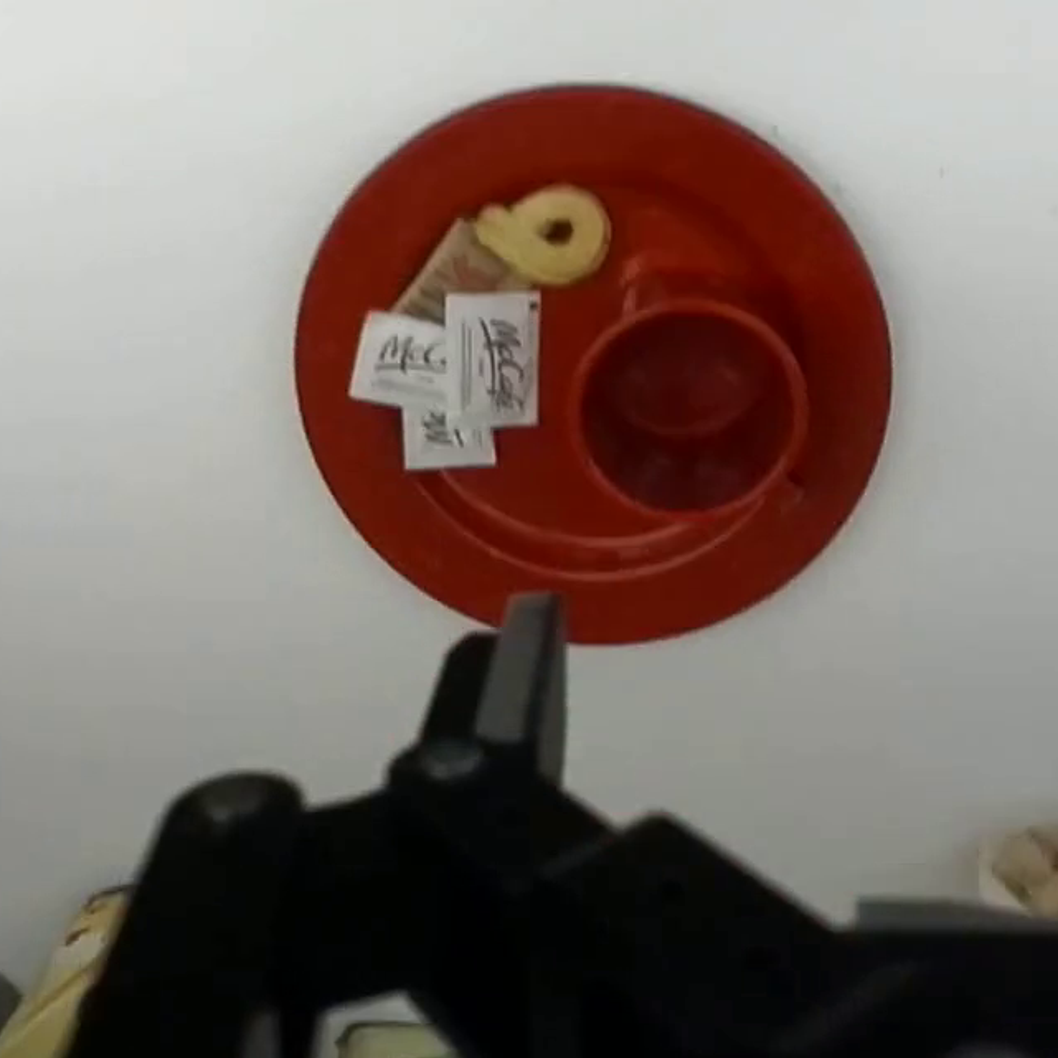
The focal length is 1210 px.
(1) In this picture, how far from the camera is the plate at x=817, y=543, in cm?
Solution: That's 54.2 centimetres.
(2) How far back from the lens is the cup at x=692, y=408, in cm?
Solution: That's 52.9 centimetres.
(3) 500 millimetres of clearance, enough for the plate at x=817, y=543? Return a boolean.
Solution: true
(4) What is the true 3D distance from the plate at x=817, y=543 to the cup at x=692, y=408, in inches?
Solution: About 3.3 inches apart.
